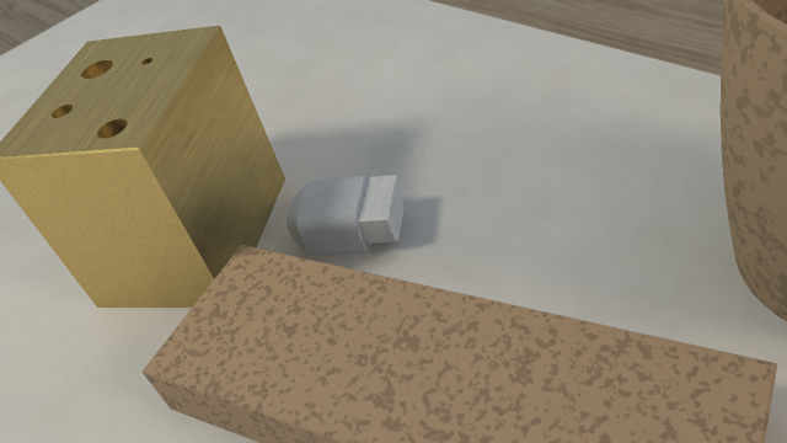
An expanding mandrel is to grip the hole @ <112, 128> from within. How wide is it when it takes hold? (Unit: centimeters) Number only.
1

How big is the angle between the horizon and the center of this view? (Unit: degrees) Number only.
42

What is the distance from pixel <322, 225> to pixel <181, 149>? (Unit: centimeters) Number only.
5

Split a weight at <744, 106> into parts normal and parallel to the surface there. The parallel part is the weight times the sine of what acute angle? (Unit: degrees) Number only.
88

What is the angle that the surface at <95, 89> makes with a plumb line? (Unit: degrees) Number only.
90

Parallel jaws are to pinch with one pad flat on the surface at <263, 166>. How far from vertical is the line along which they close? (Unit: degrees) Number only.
90

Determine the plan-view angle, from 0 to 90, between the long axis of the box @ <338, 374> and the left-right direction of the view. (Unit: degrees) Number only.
26

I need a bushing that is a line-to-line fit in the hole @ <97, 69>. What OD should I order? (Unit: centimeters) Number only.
1

